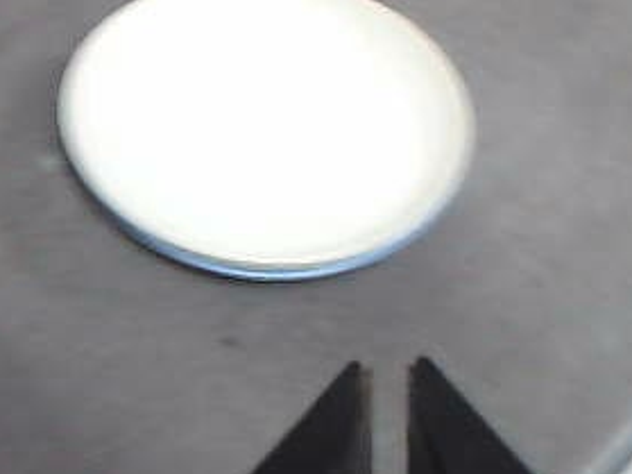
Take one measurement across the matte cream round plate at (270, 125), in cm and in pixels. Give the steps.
True size ~ 21.4 cm
Opposite edges: (60, 127), (472, 127)
Size in the image = 472 - 60 = 412 px
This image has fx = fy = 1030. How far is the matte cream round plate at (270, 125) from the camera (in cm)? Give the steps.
Distance from the camera = focal length * true size / size in the image = 1030 * 21.4 / 412 = 53.5 cm
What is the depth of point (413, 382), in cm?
12.2
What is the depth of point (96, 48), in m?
0.55
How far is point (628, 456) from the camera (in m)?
0.47
